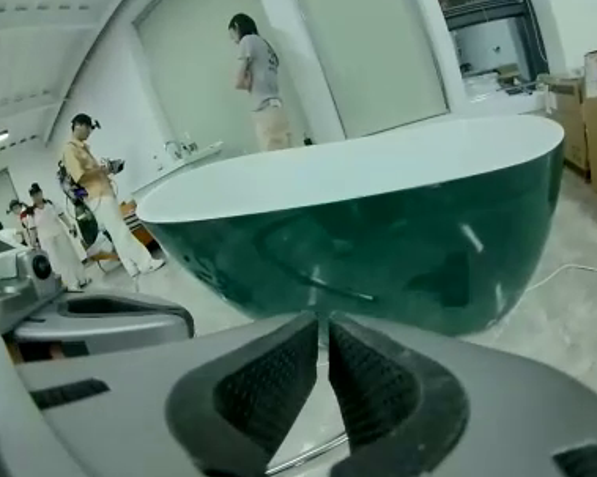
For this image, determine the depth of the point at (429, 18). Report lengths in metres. 0.94
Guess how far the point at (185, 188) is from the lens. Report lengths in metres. 0.92
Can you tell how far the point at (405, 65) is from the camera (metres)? 1.27
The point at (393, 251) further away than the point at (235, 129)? No
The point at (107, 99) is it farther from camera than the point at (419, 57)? Yes
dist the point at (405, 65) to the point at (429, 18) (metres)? 0.37
